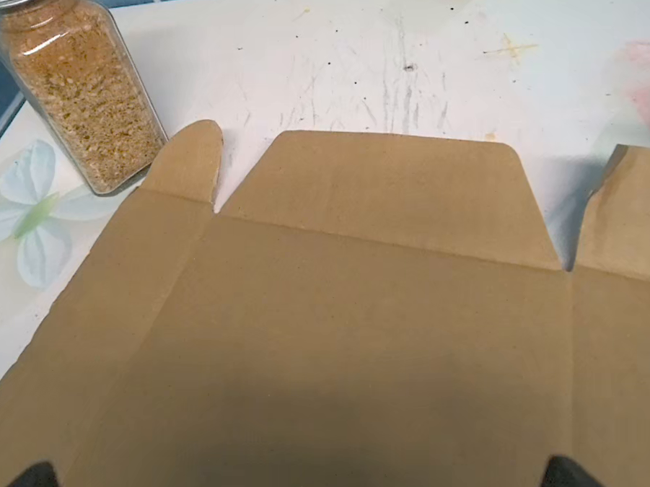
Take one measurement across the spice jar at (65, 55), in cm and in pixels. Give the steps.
Physical span ≈ 5.1 cm
Edges: (20, 86), (114, 23)
Span in pixels = √((114 − 20)² + (86 − 23)²) = 113 px
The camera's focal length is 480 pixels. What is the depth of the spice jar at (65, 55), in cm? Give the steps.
Distance from the camera = focal length × physical span / span in pixels = 480 × 5.1 / 113 = 21.7 cm
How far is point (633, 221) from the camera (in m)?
0.196
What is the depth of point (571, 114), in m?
0.254
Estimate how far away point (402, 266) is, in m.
0.213
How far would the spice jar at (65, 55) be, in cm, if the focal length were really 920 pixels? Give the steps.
Distance from the camera = focal length × physical span / span in pixels = 920 × 5.1 / 113 = 41.5 cm
